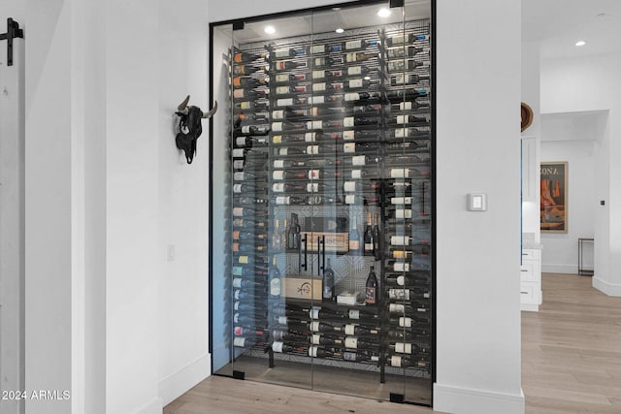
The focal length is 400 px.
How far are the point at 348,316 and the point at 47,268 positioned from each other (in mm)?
1948

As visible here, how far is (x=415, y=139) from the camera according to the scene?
2.78 m

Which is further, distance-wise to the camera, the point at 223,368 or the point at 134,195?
the point at 223,368

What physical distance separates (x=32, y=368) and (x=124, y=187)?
101 cm

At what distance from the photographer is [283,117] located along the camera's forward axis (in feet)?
10.2

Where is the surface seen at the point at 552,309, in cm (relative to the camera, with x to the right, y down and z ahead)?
(310, 132, 515)

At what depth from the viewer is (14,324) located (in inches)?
82.2

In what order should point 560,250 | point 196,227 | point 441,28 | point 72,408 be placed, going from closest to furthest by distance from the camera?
1. point 72,408
2. point 441,28
3. point 196,227
4. point 560,250

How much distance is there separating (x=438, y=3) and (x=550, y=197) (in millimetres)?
6807

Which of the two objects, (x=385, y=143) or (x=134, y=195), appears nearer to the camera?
(x=134, y=195)

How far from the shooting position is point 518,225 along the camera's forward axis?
8.25 ft

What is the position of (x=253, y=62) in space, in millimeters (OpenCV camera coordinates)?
(-451, -1149, 3193)

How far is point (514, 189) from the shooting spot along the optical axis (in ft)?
8.20

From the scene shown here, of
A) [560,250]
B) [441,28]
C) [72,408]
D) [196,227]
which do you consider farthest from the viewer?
[560,250]

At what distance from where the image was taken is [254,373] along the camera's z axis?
315 cm

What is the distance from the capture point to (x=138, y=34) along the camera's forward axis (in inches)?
86.0

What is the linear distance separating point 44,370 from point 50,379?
0.06m

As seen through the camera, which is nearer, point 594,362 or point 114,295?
point 114,295

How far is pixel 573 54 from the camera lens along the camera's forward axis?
5.95 metres

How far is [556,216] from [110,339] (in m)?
8.41

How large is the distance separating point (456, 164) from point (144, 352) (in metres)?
2.20

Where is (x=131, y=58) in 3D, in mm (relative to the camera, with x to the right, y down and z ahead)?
(-952, -790, 2137)

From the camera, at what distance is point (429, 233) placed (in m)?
2.72
